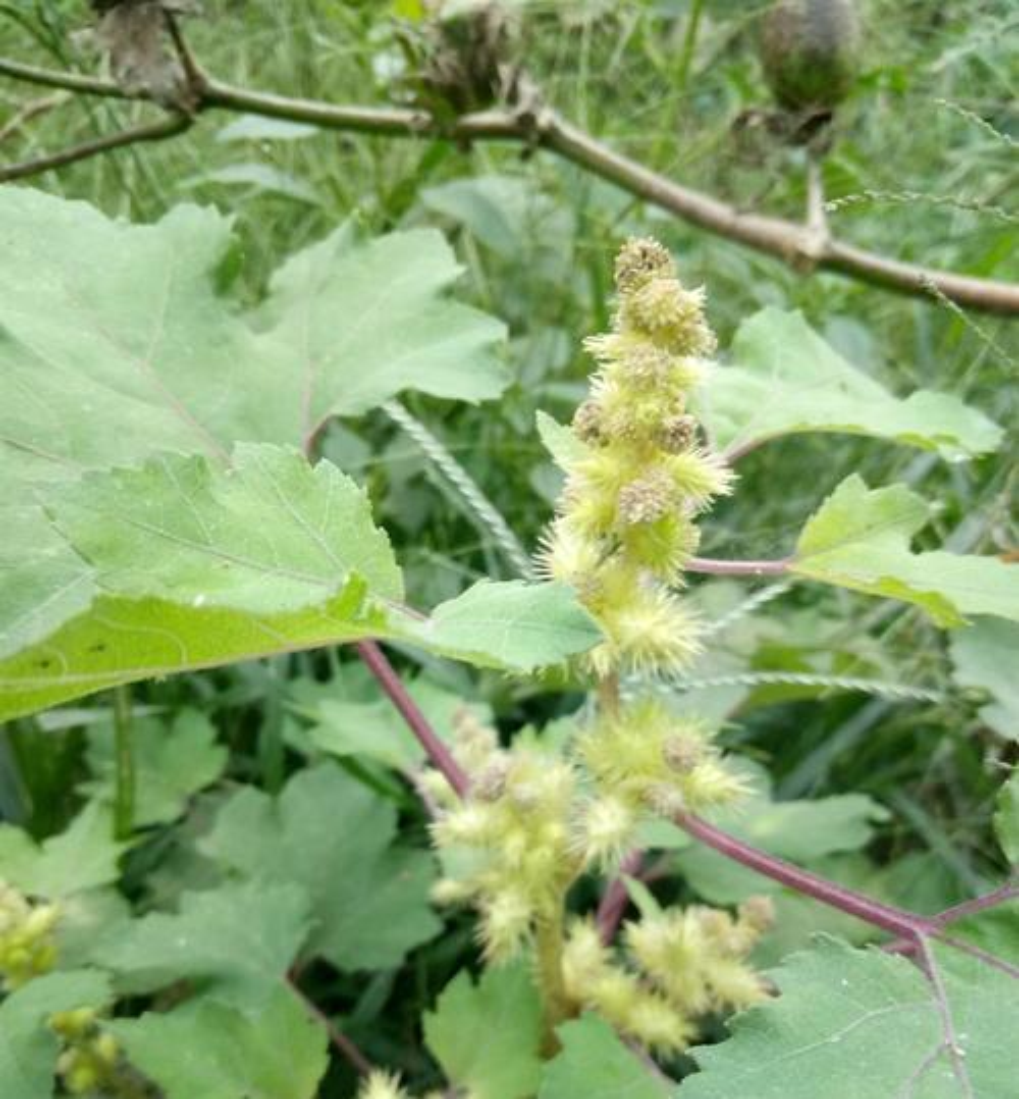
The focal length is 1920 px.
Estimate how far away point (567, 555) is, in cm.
33.8
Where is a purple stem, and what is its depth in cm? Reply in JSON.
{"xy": [810, 881], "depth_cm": 34.5}
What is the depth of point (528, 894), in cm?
36.5
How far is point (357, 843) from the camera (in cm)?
46.8
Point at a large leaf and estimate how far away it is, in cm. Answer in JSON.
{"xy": [826, 396], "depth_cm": 42.8}
